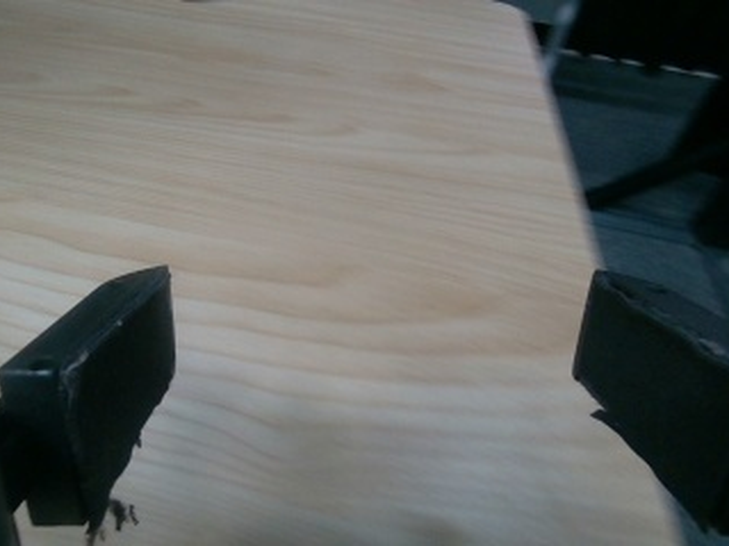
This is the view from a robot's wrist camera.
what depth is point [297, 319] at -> about 16.2 cm
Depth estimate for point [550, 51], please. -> about 154.2 cm
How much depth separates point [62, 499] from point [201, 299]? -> about 10.0 cm
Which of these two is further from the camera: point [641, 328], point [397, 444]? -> point [397, 444]
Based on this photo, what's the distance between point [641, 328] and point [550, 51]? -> about 169.1 cm
